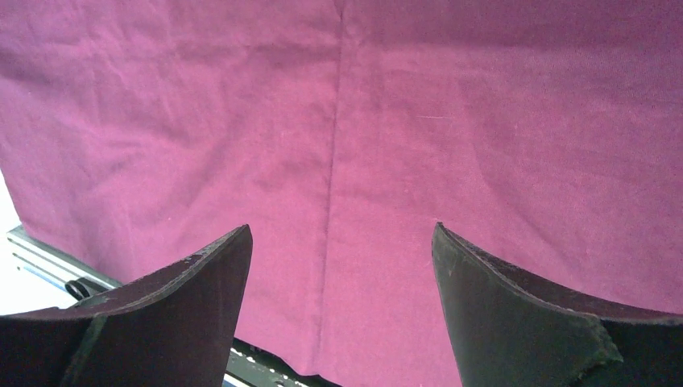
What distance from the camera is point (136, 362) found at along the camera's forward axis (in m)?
0.066

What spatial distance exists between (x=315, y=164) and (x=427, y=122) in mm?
96

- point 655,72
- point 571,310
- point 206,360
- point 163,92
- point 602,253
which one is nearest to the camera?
point 571,310

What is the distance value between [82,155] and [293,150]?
12.51 inches

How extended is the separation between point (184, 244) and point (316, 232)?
181mm

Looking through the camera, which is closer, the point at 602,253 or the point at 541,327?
the point at 541,327

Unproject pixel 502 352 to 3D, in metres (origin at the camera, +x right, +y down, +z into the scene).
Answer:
(0.038, 0.038, 0.083)

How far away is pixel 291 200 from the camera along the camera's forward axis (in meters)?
0.304

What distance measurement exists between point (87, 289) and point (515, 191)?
22.81 inches

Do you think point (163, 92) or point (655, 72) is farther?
point (163, 92)

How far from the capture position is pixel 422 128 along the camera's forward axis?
0.236m

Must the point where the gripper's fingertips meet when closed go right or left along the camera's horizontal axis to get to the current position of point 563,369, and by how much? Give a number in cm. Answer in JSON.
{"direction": "right", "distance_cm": 4.1}

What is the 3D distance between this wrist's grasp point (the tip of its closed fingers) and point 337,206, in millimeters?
136

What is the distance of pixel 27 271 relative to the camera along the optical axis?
62.1 cm

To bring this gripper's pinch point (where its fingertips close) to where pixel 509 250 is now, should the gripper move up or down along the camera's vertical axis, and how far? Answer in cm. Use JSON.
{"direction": "down", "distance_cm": 2.1}

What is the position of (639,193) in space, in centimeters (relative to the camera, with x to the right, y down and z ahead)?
(16.6, 0.0, 19.3)

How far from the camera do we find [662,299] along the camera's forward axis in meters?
0.203

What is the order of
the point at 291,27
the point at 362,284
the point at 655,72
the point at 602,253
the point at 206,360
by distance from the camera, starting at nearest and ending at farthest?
the point at 206,360, the point at 655,72, the point at 602,253, the point at 291,27, the point at 362,284

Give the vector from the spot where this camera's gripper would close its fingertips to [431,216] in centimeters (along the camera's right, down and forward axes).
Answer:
(6.5, 0.0, 10.3)

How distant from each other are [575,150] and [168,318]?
0.721 ft

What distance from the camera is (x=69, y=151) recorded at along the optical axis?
0.439m

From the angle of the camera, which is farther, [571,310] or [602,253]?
[602,253]

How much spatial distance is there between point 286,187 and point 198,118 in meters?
0.111

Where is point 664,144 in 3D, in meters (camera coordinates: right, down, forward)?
(0.169, -0.026, 0.182)

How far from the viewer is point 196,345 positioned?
0.093 meters

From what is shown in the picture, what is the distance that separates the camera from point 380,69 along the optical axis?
0.777 ft

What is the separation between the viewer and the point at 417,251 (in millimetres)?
265
